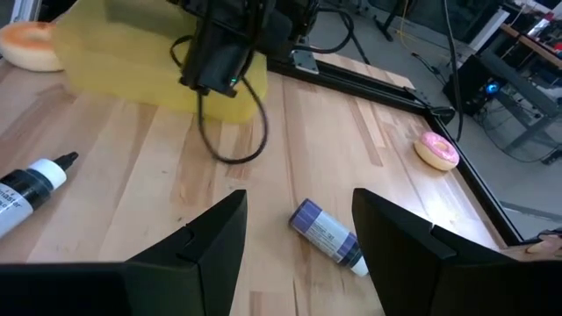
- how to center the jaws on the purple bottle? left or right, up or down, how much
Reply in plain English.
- The horizontal and vertical correction to target the purple bottle is 3.8 centimeters to the right and 12.3 centimeters down.
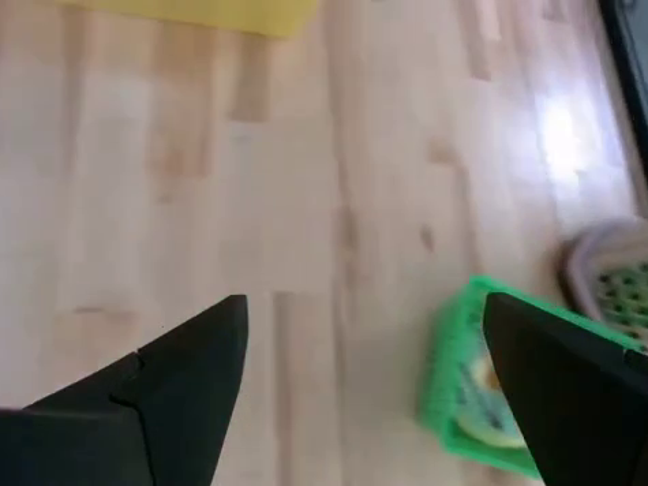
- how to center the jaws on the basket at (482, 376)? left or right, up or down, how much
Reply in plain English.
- The horizontal and vertical correction to target the basket at (482, 376) is 8.6 centimeters to the right and 13.3 centimeters down.
